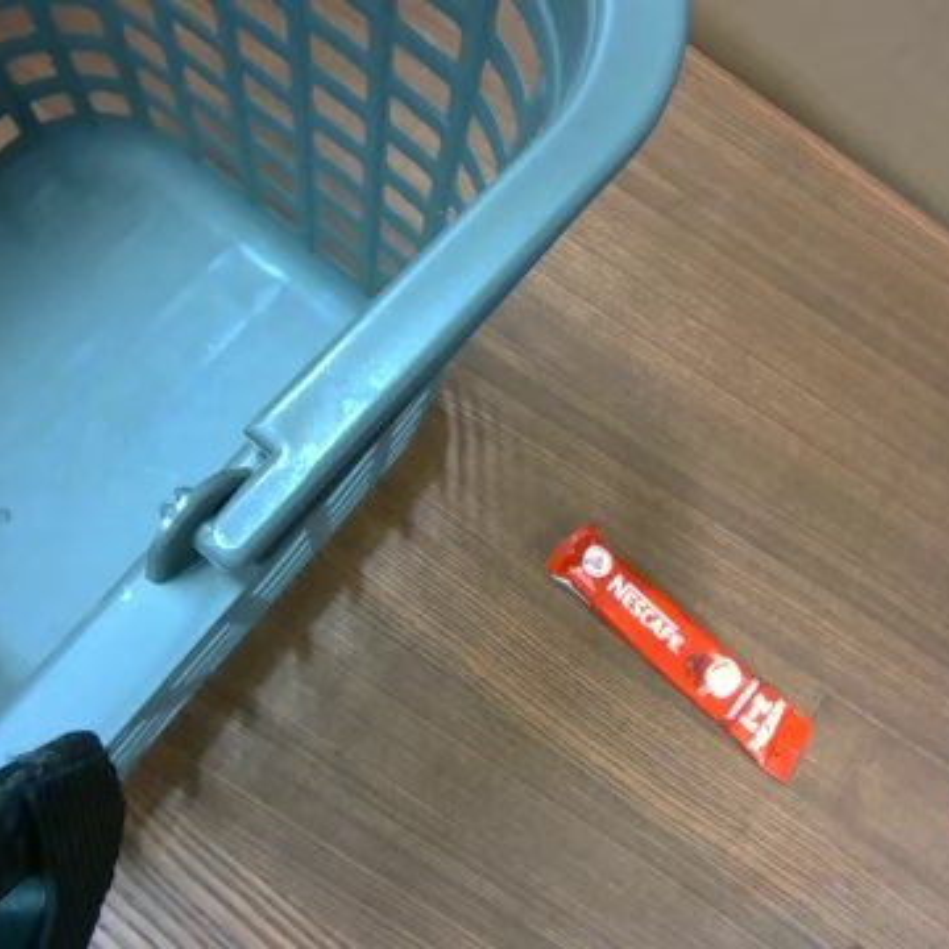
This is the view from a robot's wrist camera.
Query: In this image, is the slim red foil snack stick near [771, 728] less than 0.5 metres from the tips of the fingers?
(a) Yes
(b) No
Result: a
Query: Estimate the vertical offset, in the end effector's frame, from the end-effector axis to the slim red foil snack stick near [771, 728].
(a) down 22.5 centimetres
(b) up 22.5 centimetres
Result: a
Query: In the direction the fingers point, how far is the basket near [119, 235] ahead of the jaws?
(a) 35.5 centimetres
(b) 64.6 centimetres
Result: a
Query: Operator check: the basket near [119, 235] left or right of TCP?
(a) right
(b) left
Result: b
